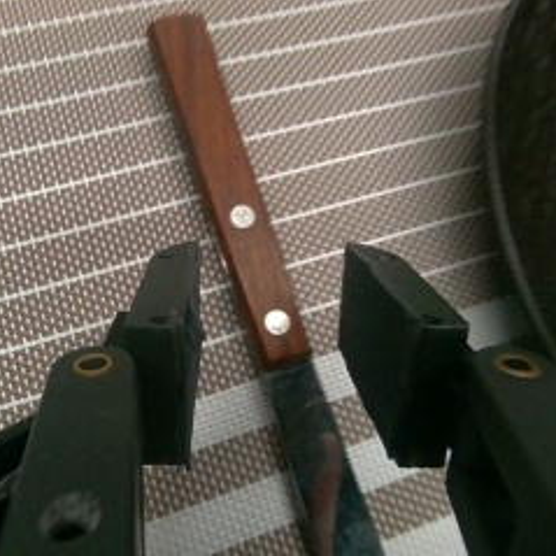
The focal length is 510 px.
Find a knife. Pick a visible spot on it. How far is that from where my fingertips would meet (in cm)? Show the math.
Where the fingertips would meet: at (266, 286), depth ≈ 11.2 cm
Knife: at (338, 517), depth ≈ 11.5 cm
Forward = object depth - fingertip depth = 11.5 - 11.2 = 0.3 cm
Right of the fingertips ≈ 1.7 cm
Down from the fingertips ≈ 5.3 cm
Total distance = √(forward² + right² + down²) = √(0.3² + 1.7² + 5.3²) = 5.6 cm
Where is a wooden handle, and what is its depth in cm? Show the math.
Location: (184, 54)
Edge pixels: (208, 197), (254, 182)
Size in pixels = √((254 - 208)² + (197 - 182)²) = 48 px
Real size ≈ 1.2 cm
Distance from the camera = focal length × real size / size in pixels = 510 × 1.2 / 48 = 12.8 cm
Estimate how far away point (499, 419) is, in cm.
6.1
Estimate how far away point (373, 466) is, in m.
0.122
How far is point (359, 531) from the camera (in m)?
0.114
